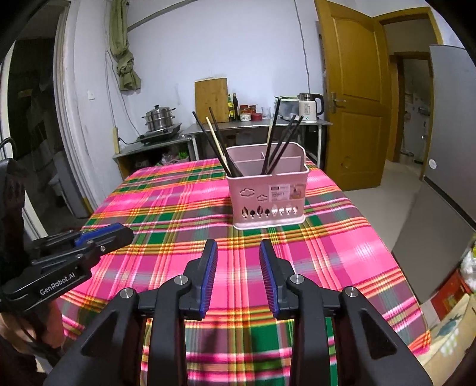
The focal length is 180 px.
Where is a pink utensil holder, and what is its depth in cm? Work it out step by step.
Position in the image: (263, 201)
Endpoints: (229, 188), (306, 182)
Span in the image = sqrt((306 - 229)**2 + (188 - 182)**2) = 77 px
Actual span ~ 13.9 cm
Distance = focal length * actual span / span in the image = 180 * 13.9 / 77 = 32.5 cm
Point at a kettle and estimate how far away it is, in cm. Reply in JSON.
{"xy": [308, 105], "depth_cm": 118.2}
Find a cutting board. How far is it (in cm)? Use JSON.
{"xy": [210, 91], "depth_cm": 148.5}
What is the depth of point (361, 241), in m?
0.280
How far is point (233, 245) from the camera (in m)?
0.323
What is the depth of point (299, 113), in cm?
127.6
